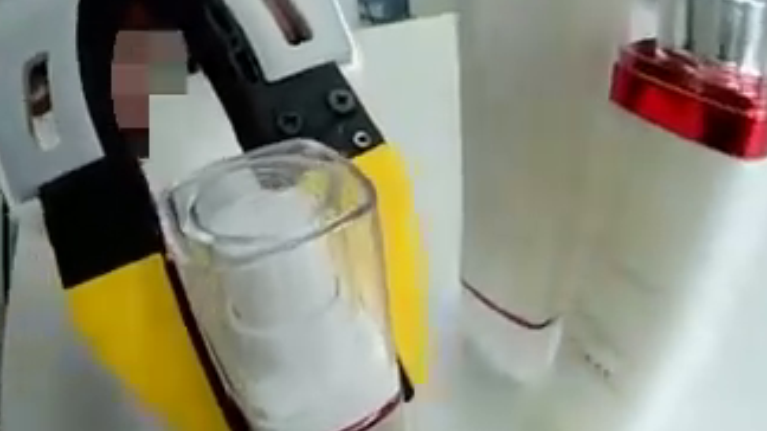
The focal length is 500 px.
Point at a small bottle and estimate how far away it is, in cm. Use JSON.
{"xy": [273, 237], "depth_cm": 6.6}
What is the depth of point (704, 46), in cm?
7.1
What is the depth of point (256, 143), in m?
0.099
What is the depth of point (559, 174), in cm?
12.6
